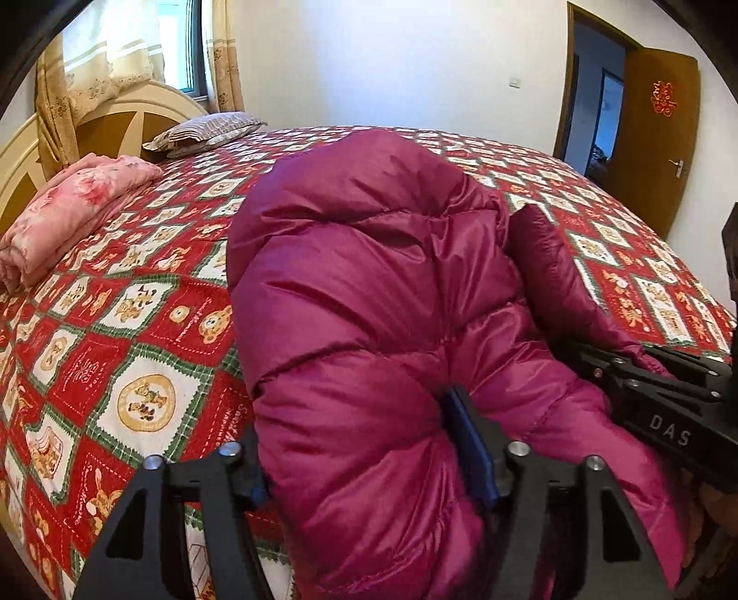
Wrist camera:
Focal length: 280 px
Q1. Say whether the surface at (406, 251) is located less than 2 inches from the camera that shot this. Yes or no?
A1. No

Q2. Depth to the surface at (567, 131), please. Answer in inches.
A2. Somewhere near 104.3 inches.

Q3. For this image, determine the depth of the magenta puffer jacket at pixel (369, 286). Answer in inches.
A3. Looks like 4.2 inches.

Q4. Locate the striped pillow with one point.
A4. (208, 132)

